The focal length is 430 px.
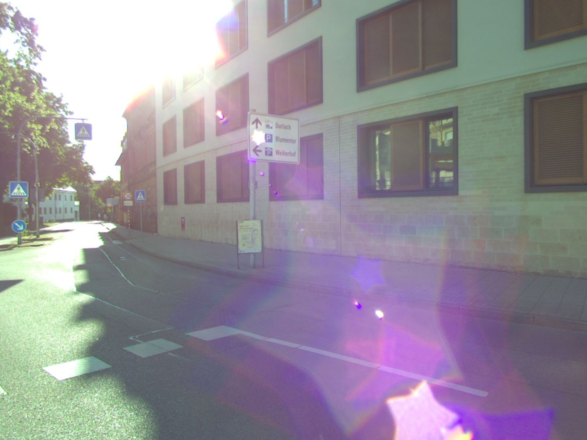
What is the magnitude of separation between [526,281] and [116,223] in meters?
67.3

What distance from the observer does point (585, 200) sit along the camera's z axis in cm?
843

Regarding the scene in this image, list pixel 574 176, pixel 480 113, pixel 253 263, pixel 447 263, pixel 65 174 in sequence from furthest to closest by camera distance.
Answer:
pixel 65 174 > pixel 253 263 > pixel 447 263 > pixel 480 113 > pixel 574 176

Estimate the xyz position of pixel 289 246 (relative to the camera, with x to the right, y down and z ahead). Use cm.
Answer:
(-15, 88, 1496)

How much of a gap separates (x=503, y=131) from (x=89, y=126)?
19.5 m

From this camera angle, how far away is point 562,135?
881 centimetres

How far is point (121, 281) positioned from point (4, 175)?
139 ft

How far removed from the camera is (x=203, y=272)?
38.8ft

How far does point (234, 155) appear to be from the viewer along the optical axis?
17.8 m

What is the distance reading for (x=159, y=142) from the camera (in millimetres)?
27953

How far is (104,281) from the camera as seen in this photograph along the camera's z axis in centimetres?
1046

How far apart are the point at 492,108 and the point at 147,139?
1101 inches

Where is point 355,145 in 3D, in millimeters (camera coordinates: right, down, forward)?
(1807, -2128, 12416)

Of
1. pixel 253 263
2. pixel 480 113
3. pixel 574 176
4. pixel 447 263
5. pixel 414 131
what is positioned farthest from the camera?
pixel 253 263

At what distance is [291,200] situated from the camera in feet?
49.0

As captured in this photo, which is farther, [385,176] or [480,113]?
[385,176]

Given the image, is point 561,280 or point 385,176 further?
point 385,176

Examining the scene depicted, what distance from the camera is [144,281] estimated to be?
10.5 metres

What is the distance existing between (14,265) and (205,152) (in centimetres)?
954

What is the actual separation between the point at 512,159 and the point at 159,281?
8.65 meters

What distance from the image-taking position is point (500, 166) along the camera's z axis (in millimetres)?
9485

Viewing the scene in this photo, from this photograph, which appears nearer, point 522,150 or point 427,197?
point 522,150

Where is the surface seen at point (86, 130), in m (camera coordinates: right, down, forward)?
(-10.60, -4.43, 21.46)
